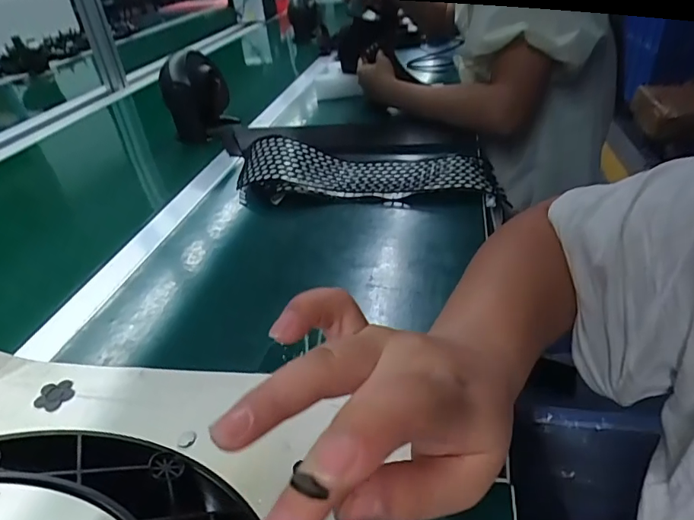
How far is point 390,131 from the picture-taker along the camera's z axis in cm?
78.3

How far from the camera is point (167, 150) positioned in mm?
1291

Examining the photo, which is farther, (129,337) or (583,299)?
(129,337)

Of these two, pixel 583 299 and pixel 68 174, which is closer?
pixel 583 299

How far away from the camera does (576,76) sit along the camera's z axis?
0.729 meters

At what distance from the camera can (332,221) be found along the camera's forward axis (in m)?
0.554

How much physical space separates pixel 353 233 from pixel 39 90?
1.429 m

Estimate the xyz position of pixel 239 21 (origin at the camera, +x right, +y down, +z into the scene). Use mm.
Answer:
(-477, -1057, 2145)

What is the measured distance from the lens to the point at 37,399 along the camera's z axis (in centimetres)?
35.3

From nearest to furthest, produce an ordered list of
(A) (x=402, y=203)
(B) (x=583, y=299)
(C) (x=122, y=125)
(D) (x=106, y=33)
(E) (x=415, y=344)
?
(E) (x=415, y=344) → (B) (x=583, y=299) → (A) (x=402, y=203) → (D) (x=106, y=33) → (C) (x=122, y=125)

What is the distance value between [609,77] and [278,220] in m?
0.635

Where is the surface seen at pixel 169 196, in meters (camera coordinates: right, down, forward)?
(-0.507, -0.181, 1.382)

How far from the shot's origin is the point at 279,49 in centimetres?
243.2

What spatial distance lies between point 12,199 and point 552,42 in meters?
1.510

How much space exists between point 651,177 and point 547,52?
438mm

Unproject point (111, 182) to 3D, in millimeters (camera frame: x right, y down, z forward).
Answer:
(-692, -227, 1422)

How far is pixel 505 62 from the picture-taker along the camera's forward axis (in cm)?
68.3

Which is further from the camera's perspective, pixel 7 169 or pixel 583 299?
pixel 7 169

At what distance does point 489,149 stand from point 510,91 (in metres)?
0.104

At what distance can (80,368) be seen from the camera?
377 millimetres

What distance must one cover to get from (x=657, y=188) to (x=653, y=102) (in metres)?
2.183

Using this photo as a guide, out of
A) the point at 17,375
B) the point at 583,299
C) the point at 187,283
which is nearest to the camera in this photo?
the point at 583,299

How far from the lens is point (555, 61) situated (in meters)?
0.668
